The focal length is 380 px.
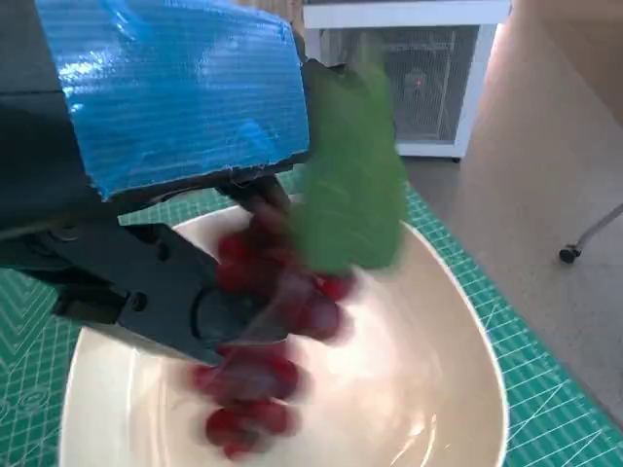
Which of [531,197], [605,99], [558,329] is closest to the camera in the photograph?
[558,329]

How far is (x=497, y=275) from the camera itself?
4.281 ft

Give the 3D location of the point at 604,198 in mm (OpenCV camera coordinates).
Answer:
(1191, -149, 1526)

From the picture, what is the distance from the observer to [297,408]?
240 mm

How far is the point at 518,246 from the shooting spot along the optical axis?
138.8cm

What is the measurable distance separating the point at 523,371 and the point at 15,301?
399 mm

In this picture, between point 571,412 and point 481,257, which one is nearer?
point 571,412

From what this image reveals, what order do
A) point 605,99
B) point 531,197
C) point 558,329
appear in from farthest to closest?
point 605,99 > point 531,197 > point 558,329

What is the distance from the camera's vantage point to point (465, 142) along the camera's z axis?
1682 mm

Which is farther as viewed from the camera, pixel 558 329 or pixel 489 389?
pixel 558 329

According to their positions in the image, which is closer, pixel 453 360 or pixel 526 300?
pixel 453 360

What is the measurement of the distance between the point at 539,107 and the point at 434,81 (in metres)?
0.93

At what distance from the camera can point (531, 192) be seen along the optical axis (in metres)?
1.59

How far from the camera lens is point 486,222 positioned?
58.54 inches

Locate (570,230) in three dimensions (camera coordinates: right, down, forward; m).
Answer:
(0.982, -0.022, 1.425)

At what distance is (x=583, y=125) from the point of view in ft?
6.23

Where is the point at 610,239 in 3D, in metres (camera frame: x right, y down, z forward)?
(1.096, 0.015, 1.377)

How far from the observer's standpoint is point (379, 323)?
279 millimetres

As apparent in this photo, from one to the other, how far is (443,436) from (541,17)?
379.0 centimetres

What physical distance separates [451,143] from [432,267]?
161.1 cm

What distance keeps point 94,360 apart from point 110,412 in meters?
0.03

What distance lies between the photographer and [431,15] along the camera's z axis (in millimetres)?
1082

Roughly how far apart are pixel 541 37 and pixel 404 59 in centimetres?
196.0
